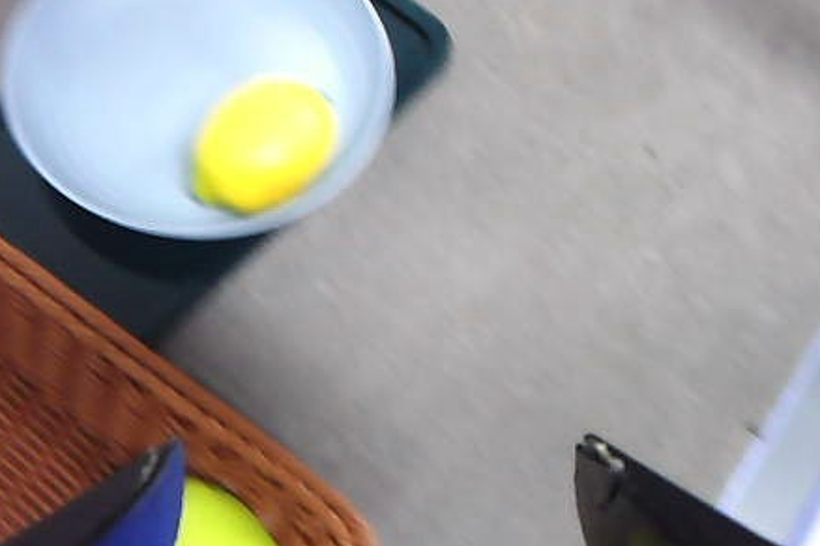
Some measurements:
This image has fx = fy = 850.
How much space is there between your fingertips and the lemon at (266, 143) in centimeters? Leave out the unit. 29.8
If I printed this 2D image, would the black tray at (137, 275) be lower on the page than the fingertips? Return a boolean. False
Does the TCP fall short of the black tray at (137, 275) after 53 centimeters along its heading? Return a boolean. False
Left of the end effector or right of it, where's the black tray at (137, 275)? left
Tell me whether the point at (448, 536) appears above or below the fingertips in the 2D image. Below
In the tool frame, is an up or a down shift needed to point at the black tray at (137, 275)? down
